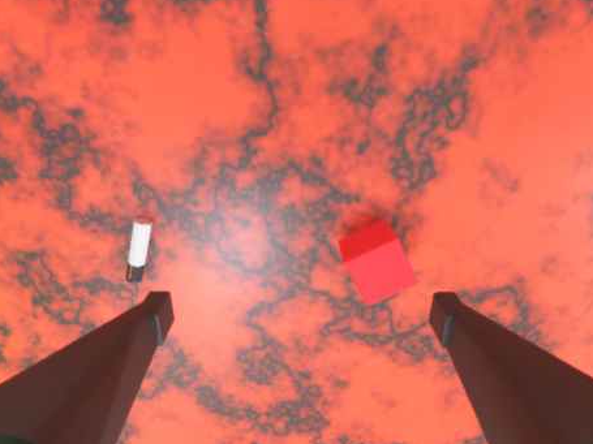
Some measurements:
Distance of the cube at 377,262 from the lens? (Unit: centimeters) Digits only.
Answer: 21.7
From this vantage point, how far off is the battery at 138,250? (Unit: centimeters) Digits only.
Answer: 24.1
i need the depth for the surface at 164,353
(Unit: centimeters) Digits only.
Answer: 28.2
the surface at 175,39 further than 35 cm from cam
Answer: No.
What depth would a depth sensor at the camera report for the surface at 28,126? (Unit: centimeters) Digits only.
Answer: 22.6
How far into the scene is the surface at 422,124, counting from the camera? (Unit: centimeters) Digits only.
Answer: 22.3
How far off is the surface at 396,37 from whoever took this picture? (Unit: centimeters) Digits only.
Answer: 20.8
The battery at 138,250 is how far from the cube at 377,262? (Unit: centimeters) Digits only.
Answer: 15.0
